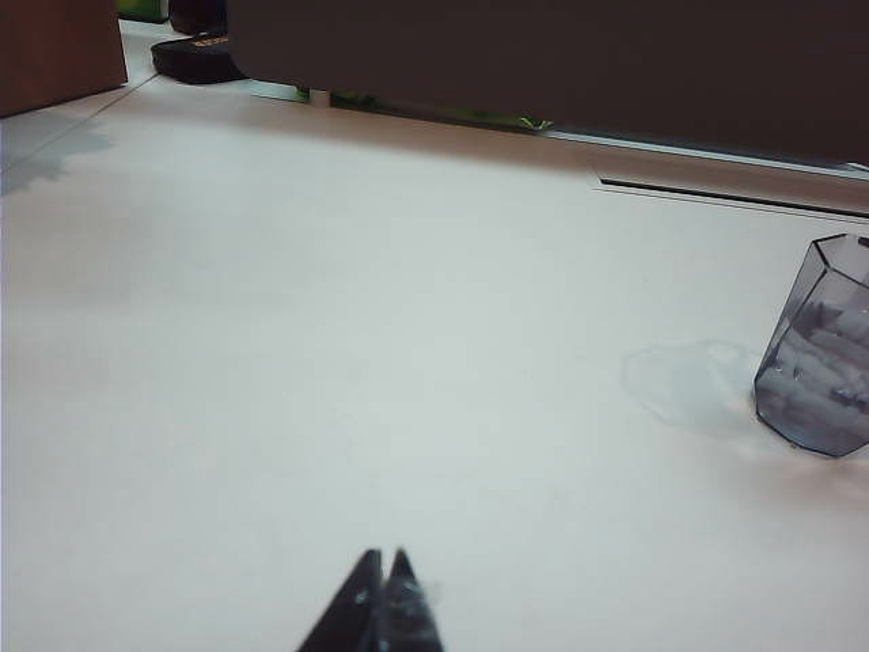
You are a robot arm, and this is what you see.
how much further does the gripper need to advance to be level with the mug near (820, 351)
Something like 21.2 centimetres.
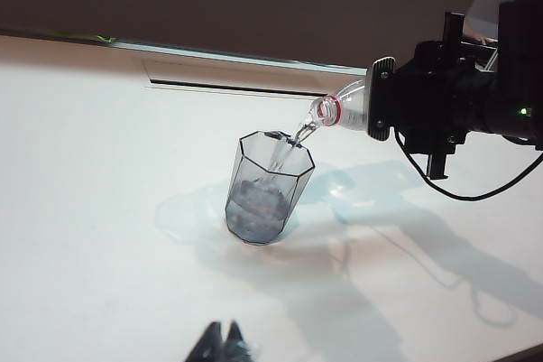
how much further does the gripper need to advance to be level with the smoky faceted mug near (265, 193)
Something like 28.4 centimetres.
